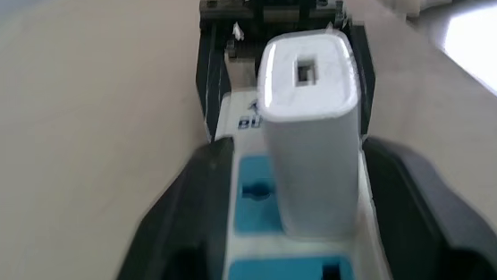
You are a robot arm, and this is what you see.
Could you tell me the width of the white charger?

approximately 24mm

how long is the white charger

approximately 64mm

